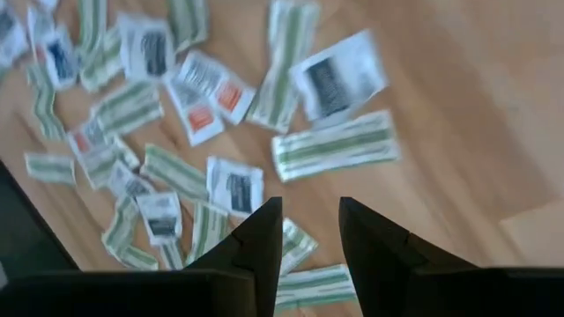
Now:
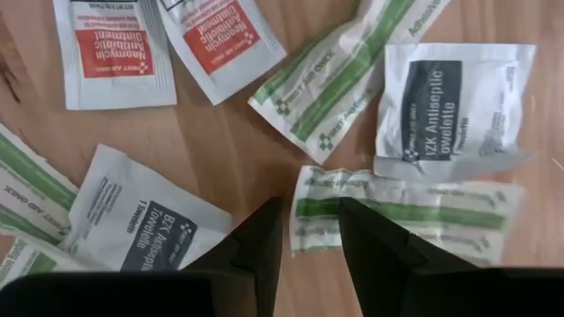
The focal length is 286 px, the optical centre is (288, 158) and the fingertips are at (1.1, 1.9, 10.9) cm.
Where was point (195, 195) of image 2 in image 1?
[245, 165]
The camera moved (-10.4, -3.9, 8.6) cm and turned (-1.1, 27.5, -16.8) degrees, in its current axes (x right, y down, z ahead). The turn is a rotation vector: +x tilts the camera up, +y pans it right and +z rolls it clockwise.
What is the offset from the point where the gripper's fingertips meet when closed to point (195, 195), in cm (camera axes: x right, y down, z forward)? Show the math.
Match in image 1: (245, 165)
Lens distortion: small
Without the rotation = (245, 165) rotated by (1.1, -27.5, 16.8) degrees = (83, 121)
Shift in x = 83 - 195 = -112 px
Pixels from centre = 83 - 288 = -205 px
Depth = (focal length · move right - pixels from centre · move ahead) / shift = (286 · (-10.4) - (-205) · 8.6) / (-112) = (-2974.4 - (-1763)) / (-112) = -1211.4 / (-112) = 10.8 cm
Right of the camera = (x - centre x) · depth / focal length = (195 - 288) · 10.8 / 286 = -3.5 cm
Down from the camera = (y - centre y) · depth / focal length = (195 - 158) · 10.8 / 286 = 1.4 cm
Offset = (right, down, depth) - fingertips = (-3.5, 1.4, 10.8) - (1.1, 1.9, 10.9) = (-4.6, -0.5, -0.1) cm
Between the fingers? maybe
